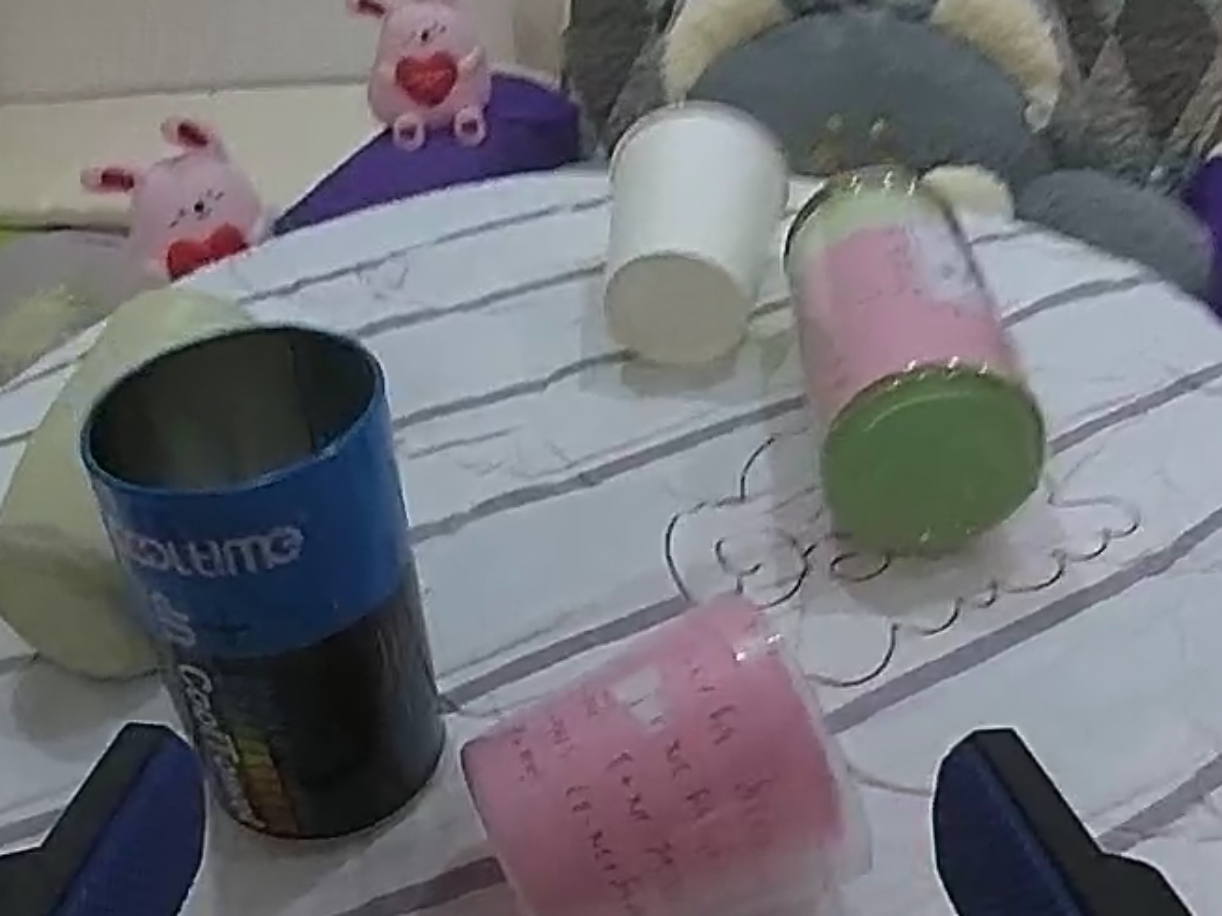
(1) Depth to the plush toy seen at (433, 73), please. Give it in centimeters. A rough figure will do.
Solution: 99 centimeters
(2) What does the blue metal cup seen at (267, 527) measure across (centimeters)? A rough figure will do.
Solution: 6 centimeters
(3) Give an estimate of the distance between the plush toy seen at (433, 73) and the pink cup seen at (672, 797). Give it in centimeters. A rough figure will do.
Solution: 89 centimeters
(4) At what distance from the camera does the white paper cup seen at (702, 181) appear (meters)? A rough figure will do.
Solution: 0.41 meters
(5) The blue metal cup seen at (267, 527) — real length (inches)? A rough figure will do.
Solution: 5 inches
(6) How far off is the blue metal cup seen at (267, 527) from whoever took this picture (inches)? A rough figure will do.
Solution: 8 inches
